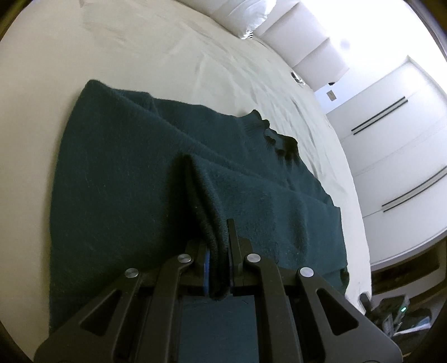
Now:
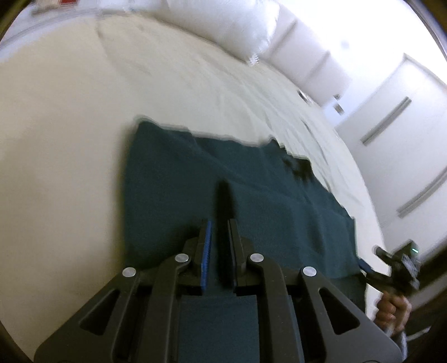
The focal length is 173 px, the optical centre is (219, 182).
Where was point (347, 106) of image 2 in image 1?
[341, 95]
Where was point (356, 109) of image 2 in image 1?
[350, 99]
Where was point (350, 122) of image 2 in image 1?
[342, 110]
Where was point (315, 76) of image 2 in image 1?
[311, 61]
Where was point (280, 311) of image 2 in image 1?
on the gripper
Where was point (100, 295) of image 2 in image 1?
on the gripper
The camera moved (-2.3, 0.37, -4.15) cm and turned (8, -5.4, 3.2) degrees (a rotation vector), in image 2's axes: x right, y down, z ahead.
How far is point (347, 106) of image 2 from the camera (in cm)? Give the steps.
Match in image 1: (341, 95)
Lens distortion: too large to triangulate
Estimated depth ≈ 187.5 cm
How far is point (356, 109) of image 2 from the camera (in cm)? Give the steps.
Match in image 1: (350, 99)
Lens distortion: too large to triangulate
Estimated depth ≈ 187.4 cm
